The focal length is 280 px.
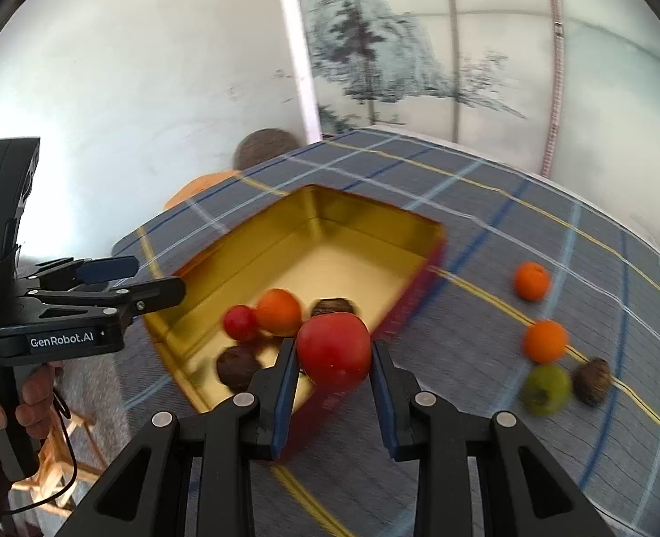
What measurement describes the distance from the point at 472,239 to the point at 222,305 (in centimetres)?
27.7

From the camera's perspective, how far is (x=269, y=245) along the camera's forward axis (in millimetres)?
307

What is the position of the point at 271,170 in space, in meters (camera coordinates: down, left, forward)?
(-0.186, 0.111, 0.494)

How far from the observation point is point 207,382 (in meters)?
0.195

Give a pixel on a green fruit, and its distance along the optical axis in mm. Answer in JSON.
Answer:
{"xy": [546, 387], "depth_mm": 124}

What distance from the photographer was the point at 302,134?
1.727 m

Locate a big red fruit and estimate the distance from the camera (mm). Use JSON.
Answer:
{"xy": [334, 349], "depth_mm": 99}

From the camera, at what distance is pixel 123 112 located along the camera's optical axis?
1.006m

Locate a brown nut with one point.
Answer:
(593,381)

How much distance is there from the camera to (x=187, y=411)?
0.177m

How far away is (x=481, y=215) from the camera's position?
31.2cm

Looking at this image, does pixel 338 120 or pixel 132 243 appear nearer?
pixel 132 243

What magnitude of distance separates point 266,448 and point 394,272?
21.7 centimetres

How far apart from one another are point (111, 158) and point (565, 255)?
5.995ft

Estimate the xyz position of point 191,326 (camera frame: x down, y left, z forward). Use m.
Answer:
(0.056, 0.134, 0.239)

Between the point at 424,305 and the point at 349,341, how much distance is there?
14.6 centimetres

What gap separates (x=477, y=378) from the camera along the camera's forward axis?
0.555 ft

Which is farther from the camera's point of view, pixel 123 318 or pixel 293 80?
pixel 293 80

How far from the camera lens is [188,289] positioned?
243mm

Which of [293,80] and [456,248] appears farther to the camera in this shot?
[293,80]
